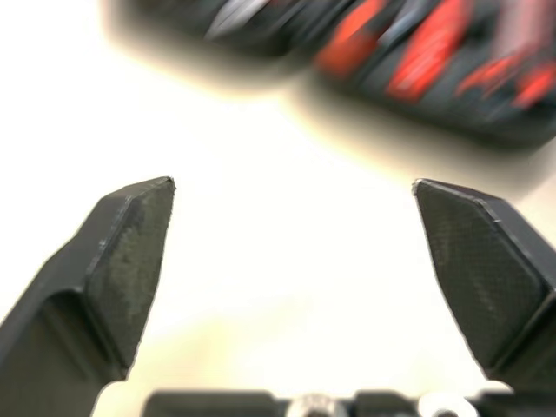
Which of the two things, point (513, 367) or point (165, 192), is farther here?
point (165, 192)

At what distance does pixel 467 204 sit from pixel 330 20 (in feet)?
0.57

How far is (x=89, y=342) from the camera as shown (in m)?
0.06

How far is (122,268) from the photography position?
2.52 inches

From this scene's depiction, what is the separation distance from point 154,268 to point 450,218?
7.1cm

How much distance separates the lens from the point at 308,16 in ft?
0.67

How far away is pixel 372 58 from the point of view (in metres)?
0.19

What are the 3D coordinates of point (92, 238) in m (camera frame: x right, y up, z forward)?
(-0.034, -0.006, 0.061)

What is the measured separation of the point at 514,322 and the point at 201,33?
0.23 metres

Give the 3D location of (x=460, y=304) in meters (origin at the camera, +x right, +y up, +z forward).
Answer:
(0.041, -0.022, 0.076)

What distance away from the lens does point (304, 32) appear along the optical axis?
0.21 meters

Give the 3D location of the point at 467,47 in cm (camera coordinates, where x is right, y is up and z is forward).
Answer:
(10.4, 8.8, 18.6)

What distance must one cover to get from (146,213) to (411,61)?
170 mm

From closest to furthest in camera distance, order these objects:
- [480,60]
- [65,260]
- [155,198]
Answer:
[65,260] < [155,198] < [480,60]

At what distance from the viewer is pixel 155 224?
82 millimetres

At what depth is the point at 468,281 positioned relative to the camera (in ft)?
0.24

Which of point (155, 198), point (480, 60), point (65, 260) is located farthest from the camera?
point (480, 60)

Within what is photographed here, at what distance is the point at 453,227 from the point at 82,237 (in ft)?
0.26

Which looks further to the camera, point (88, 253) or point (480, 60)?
point (480, 60)

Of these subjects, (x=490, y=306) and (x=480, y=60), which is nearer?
(x=490, y=306)

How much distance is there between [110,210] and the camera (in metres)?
0.07

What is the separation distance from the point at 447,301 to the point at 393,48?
15.7cm

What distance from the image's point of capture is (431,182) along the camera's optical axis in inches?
3.61
